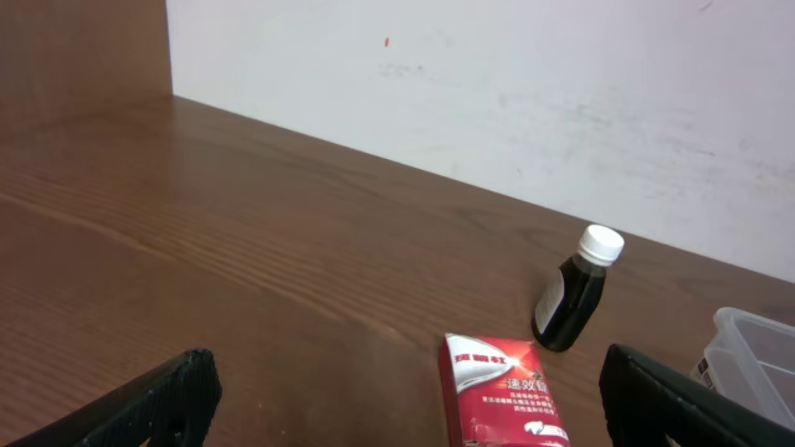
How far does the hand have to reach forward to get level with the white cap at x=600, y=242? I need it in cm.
20.0 centimeters.
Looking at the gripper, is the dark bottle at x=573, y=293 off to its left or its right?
Hmm, right.
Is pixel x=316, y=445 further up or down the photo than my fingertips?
Pixel x=316, y=445 is further down in the photo.
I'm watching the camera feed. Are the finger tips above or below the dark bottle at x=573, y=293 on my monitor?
The finger tips appear below the dark bottle at x=573, y=293 in the image.
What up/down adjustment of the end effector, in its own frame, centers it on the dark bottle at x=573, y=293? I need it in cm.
The up/down offset of the dark bottle at x=573, y=293 from the tool axis, in the tool frame, is 12.3 centimeters down.
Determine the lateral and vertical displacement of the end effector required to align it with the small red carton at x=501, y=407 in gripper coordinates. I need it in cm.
It's 6.3 centimeters right and 13.8 centimeters down in the gripper's frame.
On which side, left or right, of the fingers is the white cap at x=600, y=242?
My answer: right.
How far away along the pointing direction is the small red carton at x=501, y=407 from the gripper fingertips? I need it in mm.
The small red carton at x=501, y=407: 102 millimeters.
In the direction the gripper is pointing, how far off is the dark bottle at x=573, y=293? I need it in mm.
199 millimeters forward.
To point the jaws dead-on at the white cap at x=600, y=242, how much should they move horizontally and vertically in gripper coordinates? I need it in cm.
In the gripper's frame, pointing the fingers straight at the white cap at x=600, y=242 calls for a shift of 15.3 centimeters right and 7.6 centimeters down.
